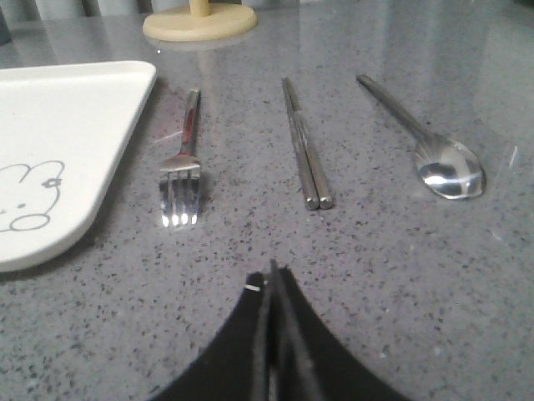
(1) Which side of the fork at (180, 179), left or right in the camera view, faces away from the spoon handle at (421, 134)?
Solution: left
(2) If this photo were flipped vertically, which side of the fork-like handle at (193, 99) would the spoon handle at (421, 134) appear on, left or right?
Solution: right
(3) If this picture were projected onto a translucent screen, which side would the plate at (69, 117) be on for someone watching from behind it: left or right?
Solution: right
(4) From the camera's view, is it false that the fork at (180, 179) is to the left of the gripper?
Solution: no
